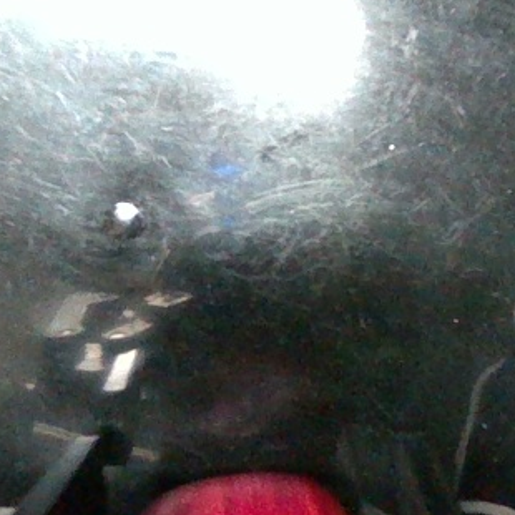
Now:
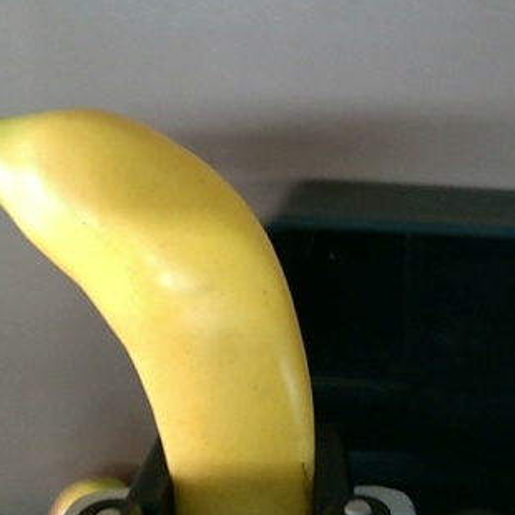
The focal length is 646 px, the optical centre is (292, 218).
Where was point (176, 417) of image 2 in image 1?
moved
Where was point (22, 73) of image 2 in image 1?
out of view
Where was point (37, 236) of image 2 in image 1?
out of view
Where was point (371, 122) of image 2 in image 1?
out of view
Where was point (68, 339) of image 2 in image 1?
out of view
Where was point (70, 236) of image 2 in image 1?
out of view
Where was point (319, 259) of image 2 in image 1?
out of view
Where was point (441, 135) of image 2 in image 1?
out of view
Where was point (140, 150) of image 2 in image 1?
out of view
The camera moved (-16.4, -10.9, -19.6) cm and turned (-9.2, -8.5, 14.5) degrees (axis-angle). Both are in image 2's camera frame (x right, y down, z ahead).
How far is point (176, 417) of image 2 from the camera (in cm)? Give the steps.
Match in image 1: it moved, so can't triangulate
Depth by eye ~ 13.2 cm
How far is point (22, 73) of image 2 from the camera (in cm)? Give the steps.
Match in image 1: out of view, so can't triangulate
Depth by eye ~ 31.6 cm
